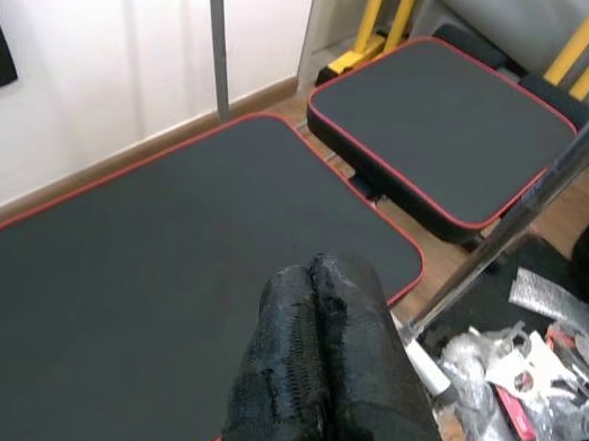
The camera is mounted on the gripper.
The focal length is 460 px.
Input: How far is it from point (275, 118) over to point (3, 310), in cm?
Output: 35.7 cm.
Input: Range to point (275, 118), in cm?
Output: 57.7 cm.
Input: Estimate the distance between the camera and point (230, 143). Give it in cm.
Output: 54.1 cm.
Input: Would you say point (587, 294) sits under 50 cm away from the camera? Reply YES or NO.
Output: NO.
Input: Depth reading at point (524, 429), in cm?
Output: 82.3 cm.
Input: Point (569, 397) and point (3, 310): which of them is farther from the lens?
Output: Point (569, 397).
Input: Point (313, 8) is how far from the camera, in cm?
Output: 117.9 cm.
Input: What's the spatial distance between point (313, 8) and point (524, 429), in cm?
Output: 104.9 cm.
